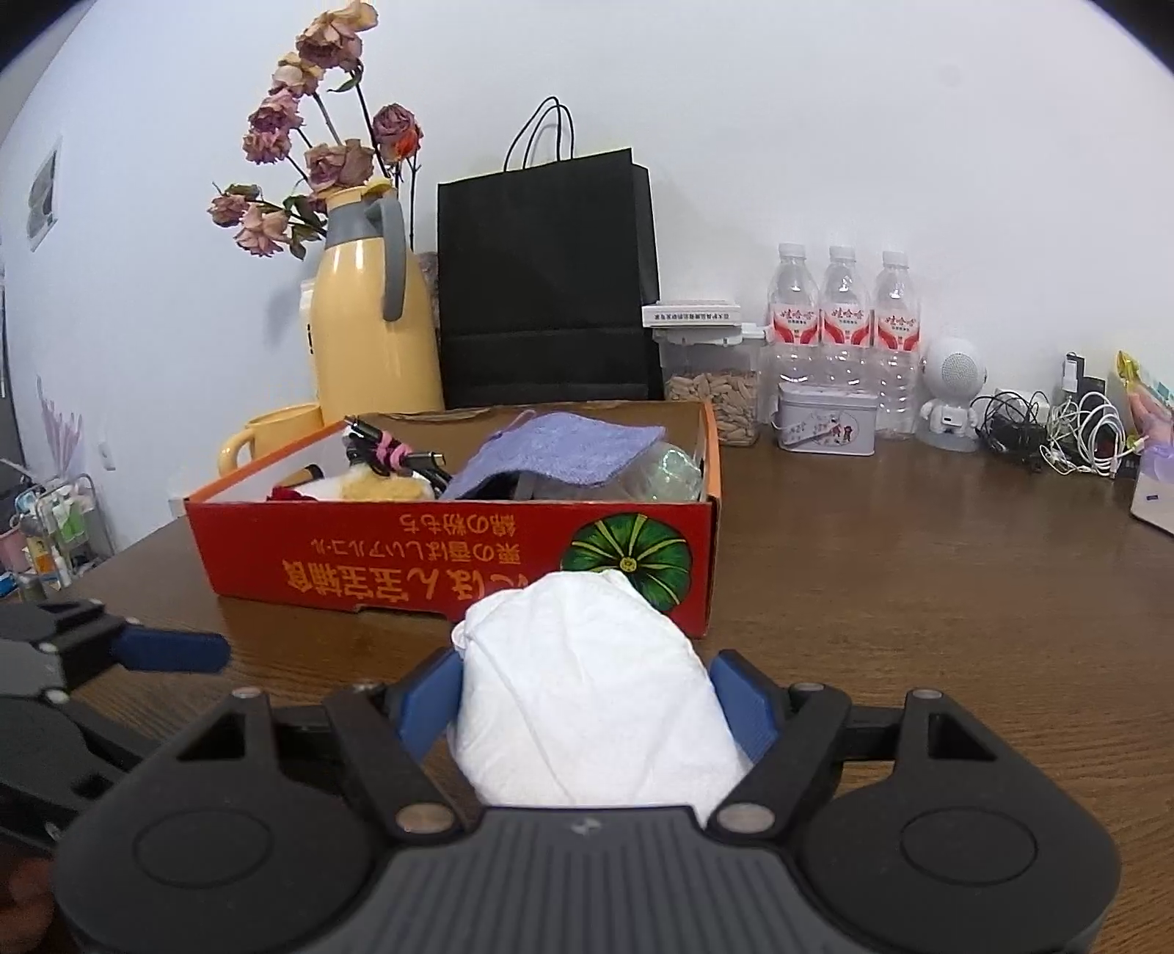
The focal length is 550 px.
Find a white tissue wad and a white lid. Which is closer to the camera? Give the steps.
White tissue wad: at (588, 704), depth ≈ 12.7 cm
White lid: at (805, 395), depth ≈ 51.2 cm
Depths: 12.7 < 51.2
Closer: white tissue wad
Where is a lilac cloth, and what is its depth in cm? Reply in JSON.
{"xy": [560, 445], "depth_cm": 31.3}
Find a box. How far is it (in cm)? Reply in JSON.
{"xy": [332, 555], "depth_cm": 27.3}
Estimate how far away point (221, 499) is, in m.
0.318
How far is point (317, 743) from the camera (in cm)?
8.3
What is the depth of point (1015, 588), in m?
0.263
